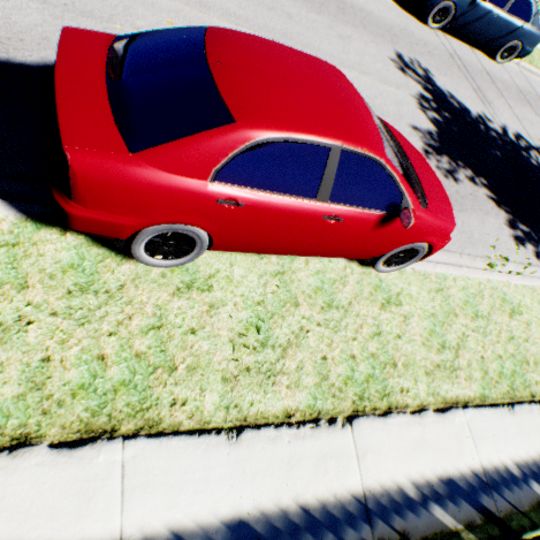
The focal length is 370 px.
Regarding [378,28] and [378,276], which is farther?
[378,28]

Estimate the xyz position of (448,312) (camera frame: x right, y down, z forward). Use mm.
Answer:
(2533, 630, 5365)

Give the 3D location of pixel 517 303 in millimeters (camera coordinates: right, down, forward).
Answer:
(4085, 580, 6294)

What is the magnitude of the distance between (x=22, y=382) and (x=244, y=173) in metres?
2.37

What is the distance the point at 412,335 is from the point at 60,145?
4.36 meters

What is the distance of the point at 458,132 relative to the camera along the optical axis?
8679 mm

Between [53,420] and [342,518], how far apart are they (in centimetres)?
265

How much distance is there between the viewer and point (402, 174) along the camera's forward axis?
3903 mm

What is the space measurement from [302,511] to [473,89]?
11276 millimetres

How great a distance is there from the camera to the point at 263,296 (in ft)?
13.3

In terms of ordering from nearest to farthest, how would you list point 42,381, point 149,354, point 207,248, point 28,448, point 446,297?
1. point 28,448
2. point 42,381
3. point 149,354
4. point 207,248
5. point 446,297

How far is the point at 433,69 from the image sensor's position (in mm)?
9771

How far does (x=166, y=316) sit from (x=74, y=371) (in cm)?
91

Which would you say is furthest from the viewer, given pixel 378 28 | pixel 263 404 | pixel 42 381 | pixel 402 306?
pixel 378 28

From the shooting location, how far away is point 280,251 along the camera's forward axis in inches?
157

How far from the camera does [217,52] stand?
3.15 meters

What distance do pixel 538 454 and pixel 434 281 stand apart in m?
2.58

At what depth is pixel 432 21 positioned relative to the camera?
11.0m

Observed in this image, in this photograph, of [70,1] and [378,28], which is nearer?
[70,1]

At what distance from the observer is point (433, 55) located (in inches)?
403

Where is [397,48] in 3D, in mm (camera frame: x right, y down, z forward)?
(3035, -5271, 9356)

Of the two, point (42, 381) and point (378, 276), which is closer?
point (42, 381)

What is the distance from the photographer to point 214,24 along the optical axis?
6.30 metres
